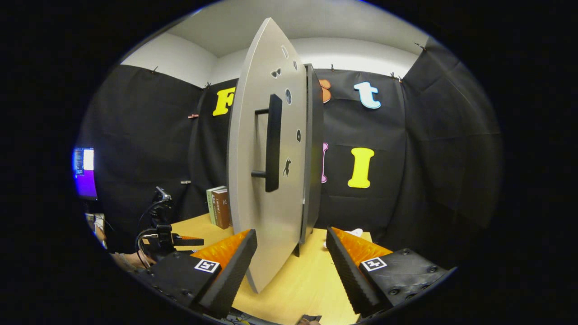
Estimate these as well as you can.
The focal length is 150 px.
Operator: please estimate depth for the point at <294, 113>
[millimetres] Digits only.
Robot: 343
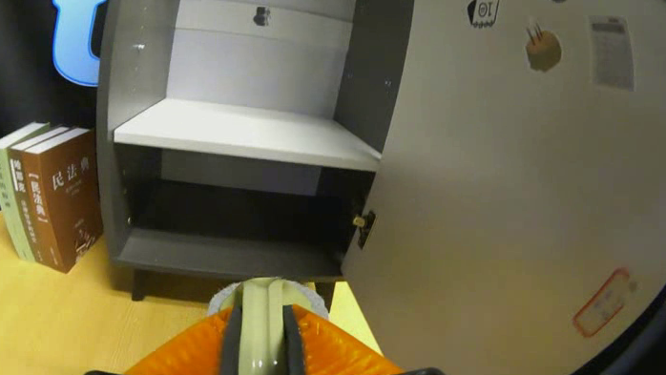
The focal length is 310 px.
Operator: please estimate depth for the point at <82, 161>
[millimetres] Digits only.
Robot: 402
